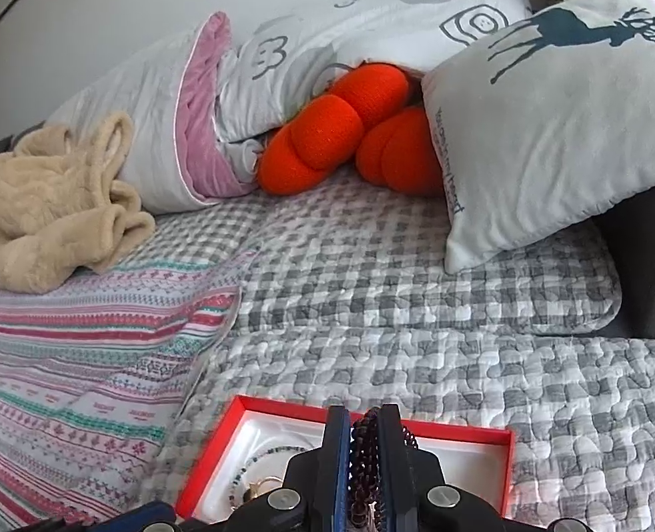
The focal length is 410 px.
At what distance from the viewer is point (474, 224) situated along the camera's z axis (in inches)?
15.23

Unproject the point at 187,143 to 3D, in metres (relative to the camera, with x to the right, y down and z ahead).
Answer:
(-0.289, -0.256, 0.788)

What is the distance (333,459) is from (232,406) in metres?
0.185

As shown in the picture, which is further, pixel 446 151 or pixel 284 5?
pixel 284 5

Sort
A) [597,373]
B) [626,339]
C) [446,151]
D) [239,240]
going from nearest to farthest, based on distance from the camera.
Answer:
1. [597,373]
2. [626,339]
3. [446,151]
4. [239,240]

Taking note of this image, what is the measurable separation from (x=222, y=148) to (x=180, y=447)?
64.8 cm

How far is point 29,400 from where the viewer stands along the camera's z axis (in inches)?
19.24

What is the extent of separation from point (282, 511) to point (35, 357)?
761mm

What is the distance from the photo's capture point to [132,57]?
0.953m

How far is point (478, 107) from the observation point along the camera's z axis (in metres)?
0.388

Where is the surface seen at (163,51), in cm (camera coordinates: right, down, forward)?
(-42.1, -55.1, 88.0)

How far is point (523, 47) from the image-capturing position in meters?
0.373

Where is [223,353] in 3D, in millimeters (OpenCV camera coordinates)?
(-108, 87, 405)

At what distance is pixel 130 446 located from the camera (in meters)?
0.355

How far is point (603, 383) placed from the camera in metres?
0.245

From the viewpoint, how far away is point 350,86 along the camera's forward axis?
0.645 m

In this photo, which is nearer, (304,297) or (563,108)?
(563,108)

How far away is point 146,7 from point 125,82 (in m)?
0.289

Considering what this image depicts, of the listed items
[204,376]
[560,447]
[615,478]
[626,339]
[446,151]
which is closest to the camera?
[615,478]

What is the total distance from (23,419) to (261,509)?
610 millimetres

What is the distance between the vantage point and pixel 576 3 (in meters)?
0.362

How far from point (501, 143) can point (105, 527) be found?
422 millimetres

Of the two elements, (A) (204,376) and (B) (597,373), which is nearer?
(B) (597,373)
